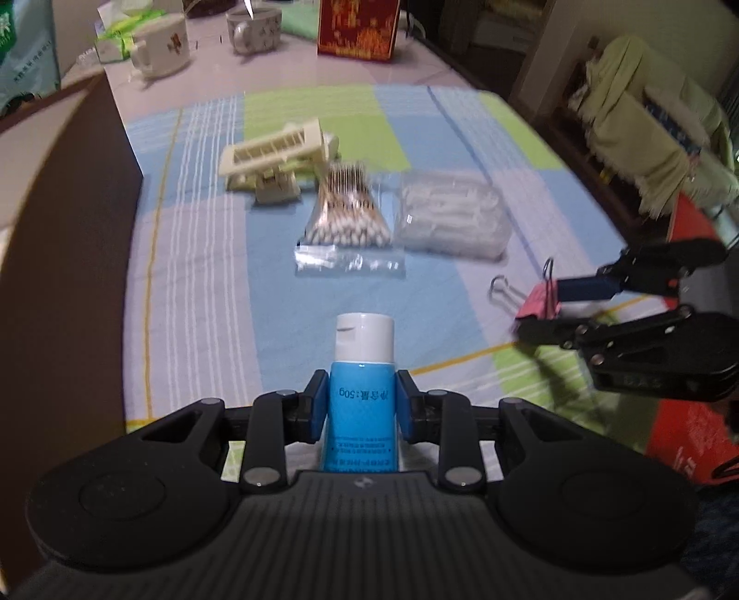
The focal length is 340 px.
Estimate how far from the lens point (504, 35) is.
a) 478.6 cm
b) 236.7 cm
b
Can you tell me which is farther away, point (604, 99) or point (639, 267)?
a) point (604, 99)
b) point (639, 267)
a
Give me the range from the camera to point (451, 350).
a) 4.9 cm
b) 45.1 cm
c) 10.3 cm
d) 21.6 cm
d
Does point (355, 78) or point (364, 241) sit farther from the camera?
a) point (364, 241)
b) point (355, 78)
b
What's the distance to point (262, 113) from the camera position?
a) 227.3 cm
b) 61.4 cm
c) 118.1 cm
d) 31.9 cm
d
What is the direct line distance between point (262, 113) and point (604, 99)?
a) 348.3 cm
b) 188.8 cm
b
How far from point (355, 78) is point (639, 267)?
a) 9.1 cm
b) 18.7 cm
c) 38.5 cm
c
